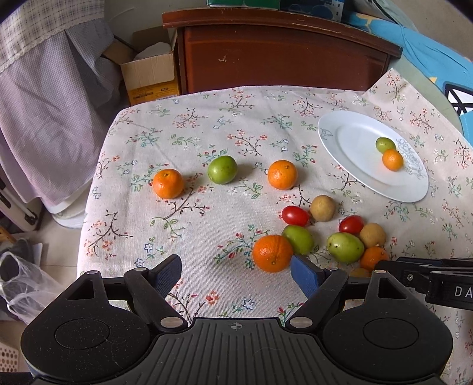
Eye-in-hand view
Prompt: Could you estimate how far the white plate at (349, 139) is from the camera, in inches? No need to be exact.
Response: Looks like 12 in.

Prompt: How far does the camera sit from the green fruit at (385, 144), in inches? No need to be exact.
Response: Close to 11 in.

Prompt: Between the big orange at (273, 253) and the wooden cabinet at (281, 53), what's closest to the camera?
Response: That would be the big orange.

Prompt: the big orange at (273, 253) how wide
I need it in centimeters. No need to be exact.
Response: That'd be about 3 cm.

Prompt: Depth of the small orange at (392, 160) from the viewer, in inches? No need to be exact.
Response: 10 in, roughly.

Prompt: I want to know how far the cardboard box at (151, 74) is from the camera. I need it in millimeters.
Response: 412 mm or so.

